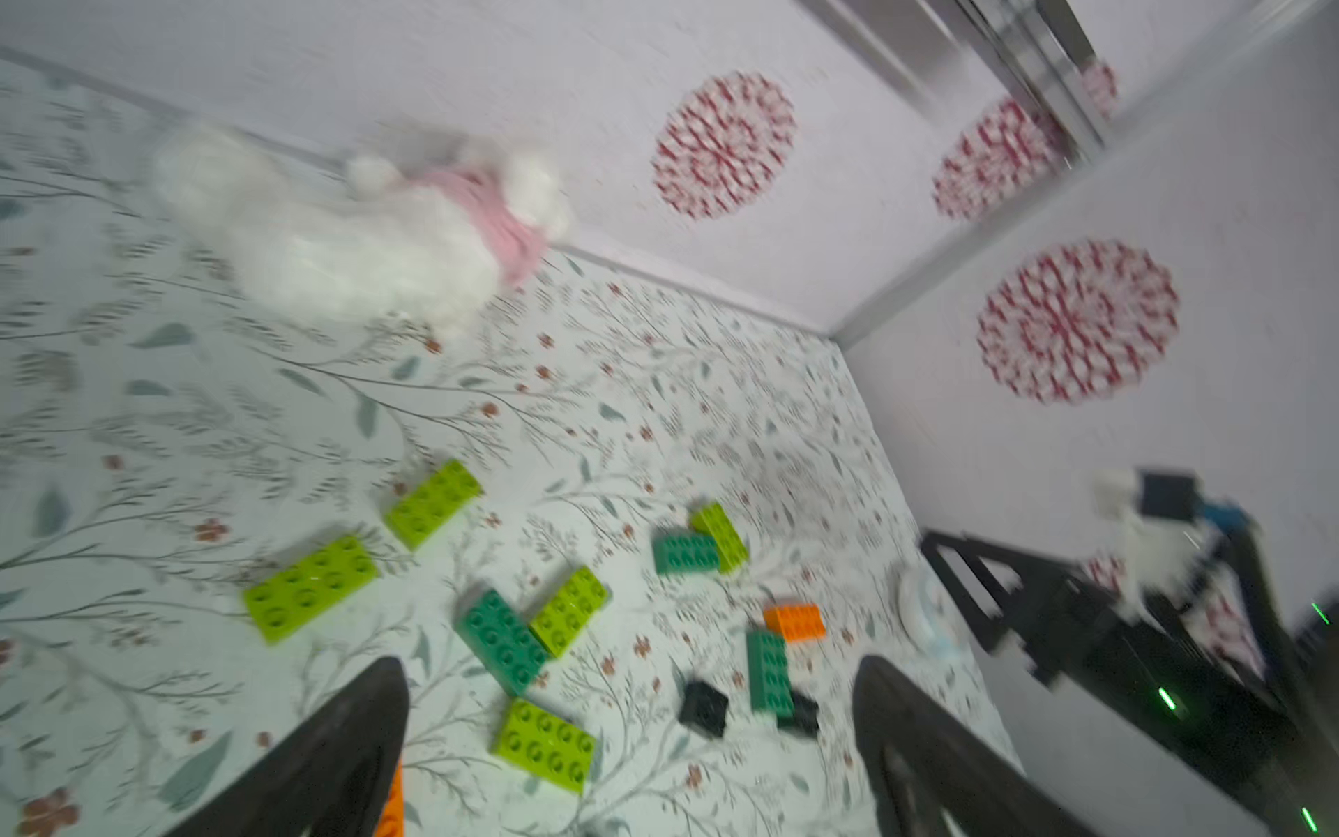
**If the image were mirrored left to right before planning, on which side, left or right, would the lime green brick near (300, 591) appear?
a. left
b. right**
b

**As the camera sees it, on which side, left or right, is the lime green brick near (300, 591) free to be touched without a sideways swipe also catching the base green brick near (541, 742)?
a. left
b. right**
a

